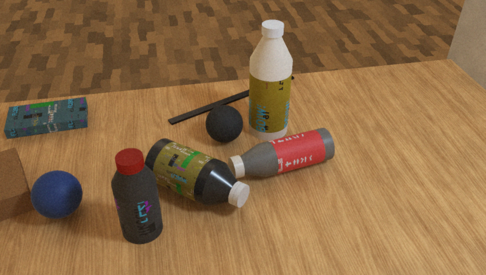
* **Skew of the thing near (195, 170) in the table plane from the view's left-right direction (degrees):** 31 deg
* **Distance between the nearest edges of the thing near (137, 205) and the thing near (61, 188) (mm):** 56 millimeters
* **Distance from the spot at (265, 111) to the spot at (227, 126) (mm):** 60 millimeters
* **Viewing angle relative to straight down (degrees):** 52 deg
